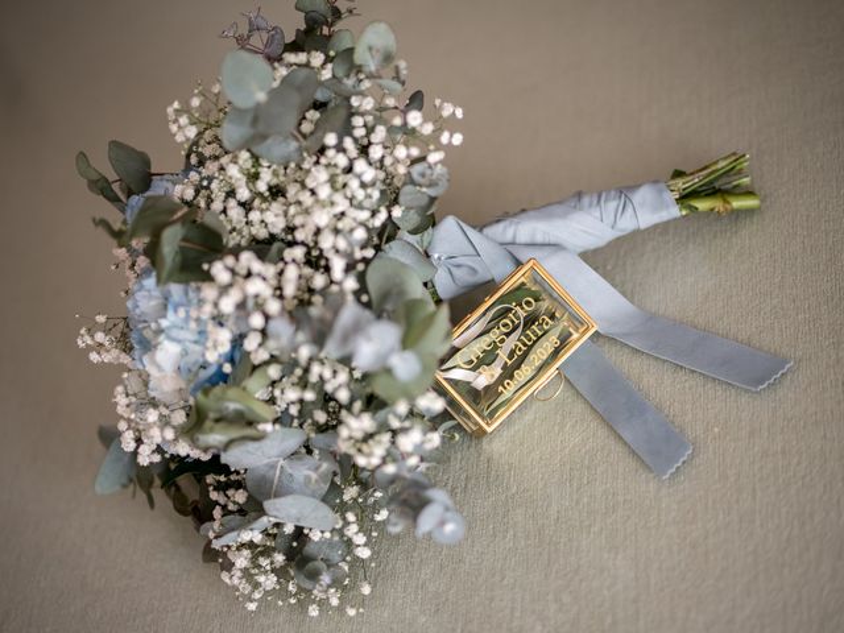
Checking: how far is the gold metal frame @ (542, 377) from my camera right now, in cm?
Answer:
69.5 cm.
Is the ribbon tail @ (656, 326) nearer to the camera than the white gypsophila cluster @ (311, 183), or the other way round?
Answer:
It looks like the white gypsophila cluster is nearer.
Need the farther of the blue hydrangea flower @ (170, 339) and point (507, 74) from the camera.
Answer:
Point (507, 74) is further.
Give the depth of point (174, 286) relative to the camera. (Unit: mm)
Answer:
About 603 mm from the camera.
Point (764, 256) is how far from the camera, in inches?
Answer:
Depth: 29.0 in.
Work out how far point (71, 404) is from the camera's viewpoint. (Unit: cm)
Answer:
The depth is 82.4 cm.
